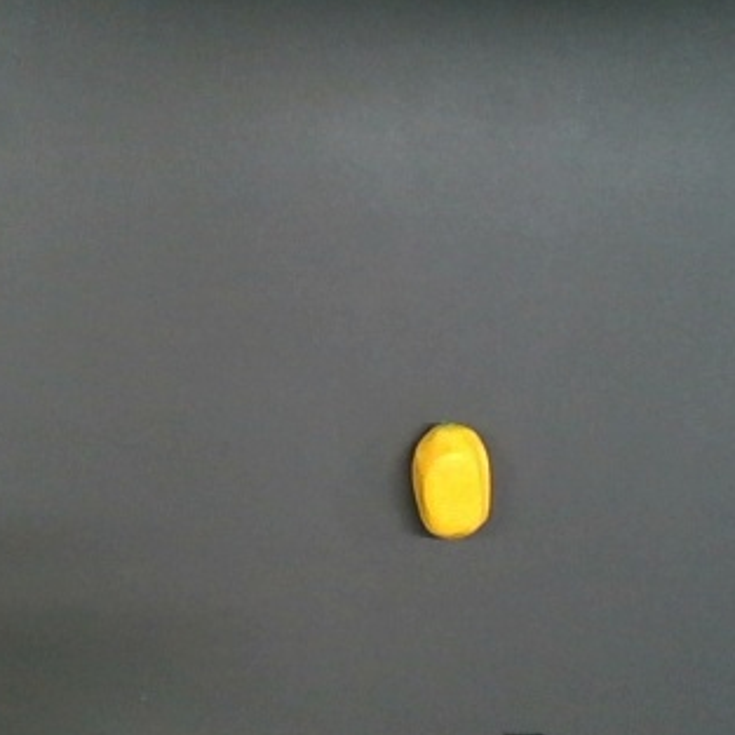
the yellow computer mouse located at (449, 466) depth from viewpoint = 23.8 inches
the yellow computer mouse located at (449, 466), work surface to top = 1.7 inches
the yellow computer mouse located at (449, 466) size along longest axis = 3.1 inches
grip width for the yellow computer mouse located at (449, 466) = 2.0 inches
